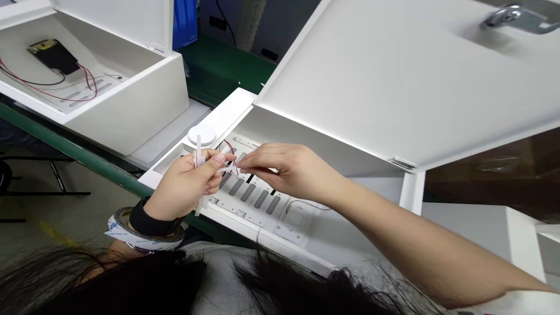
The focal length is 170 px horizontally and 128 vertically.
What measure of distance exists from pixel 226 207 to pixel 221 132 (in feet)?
1.002

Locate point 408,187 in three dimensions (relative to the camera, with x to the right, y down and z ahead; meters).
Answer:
(0.225, 0.067, 0.408)

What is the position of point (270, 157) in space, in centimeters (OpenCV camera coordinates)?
(-1.2, 0.0, 19.9)

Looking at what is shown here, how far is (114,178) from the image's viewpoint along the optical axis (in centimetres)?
37.3

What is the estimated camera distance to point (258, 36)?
763mm

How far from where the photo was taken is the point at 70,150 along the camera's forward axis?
0.329 meters

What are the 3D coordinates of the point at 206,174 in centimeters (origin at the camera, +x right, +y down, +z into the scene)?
(-8.6, 2.8, 19.0)

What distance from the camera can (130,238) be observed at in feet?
0.488

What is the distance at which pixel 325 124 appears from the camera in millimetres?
368

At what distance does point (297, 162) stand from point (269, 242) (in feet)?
0.554

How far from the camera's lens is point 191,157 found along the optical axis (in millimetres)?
201

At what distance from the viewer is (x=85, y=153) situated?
1.144ft

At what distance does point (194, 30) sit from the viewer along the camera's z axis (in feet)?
1.856

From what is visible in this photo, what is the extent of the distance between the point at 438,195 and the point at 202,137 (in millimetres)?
867

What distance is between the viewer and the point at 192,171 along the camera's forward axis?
0.185 m
